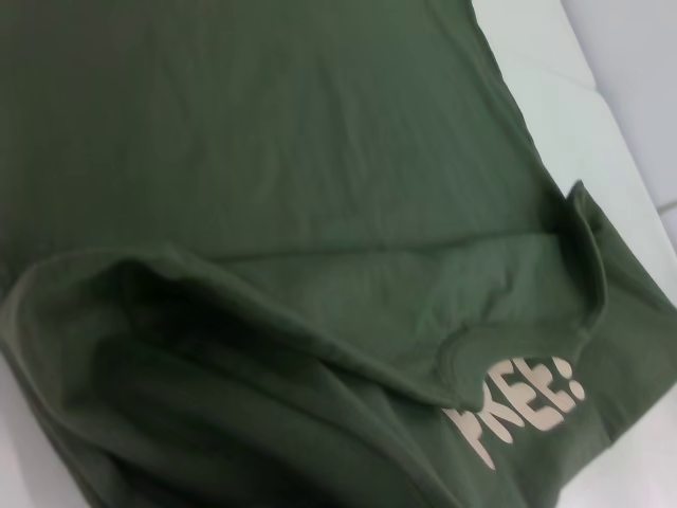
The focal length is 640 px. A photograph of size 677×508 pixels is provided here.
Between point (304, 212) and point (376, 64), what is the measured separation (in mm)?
165

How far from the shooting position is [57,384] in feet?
0.669

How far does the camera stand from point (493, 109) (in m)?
0.548

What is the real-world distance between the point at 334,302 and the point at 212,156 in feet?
0.298

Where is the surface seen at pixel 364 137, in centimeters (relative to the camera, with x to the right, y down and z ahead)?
(2.0, -7.4, 39.7)

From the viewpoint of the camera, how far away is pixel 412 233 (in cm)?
39.3

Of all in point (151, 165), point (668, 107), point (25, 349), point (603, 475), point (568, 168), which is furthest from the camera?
point (668, 107)

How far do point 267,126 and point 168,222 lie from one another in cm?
9.5

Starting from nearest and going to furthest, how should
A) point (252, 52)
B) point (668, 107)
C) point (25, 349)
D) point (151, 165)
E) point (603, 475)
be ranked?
1. point (25, 349)
2. point (151, 165)
3. point (252, 52)
4. point (603, 475)
5. point (668, 107)

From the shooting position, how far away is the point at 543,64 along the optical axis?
71.6 cm

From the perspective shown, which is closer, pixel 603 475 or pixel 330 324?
pixel 330 324

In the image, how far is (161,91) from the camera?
0.290m

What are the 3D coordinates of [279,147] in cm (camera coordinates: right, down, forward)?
(-2.7, -5.7, 33.5)

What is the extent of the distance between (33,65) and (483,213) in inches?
12.60

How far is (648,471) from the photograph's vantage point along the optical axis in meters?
0.506

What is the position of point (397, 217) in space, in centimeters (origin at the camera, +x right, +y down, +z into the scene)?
(4.0, -2.4, 38.8)

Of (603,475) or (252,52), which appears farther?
(603,475)

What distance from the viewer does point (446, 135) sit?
0.478 m

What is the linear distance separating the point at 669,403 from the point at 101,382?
0.544m

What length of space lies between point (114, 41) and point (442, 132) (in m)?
0.260

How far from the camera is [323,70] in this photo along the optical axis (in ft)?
1.289

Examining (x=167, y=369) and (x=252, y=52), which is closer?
(x=167, y=369)

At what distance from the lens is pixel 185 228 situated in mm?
270
